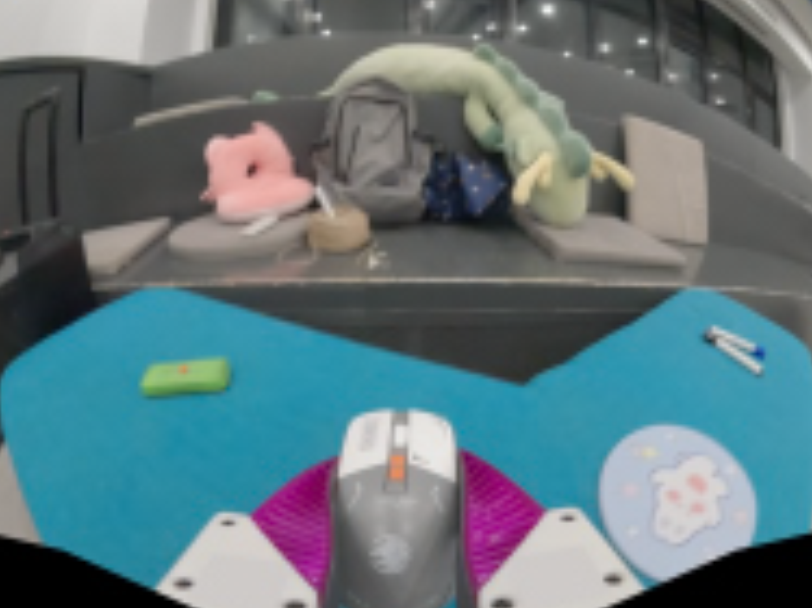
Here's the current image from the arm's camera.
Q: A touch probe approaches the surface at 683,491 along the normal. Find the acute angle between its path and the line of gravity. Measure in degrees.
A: roughly 0°
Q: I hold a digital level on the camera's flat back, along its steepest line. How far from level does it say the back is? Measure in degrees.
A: roughly 65°
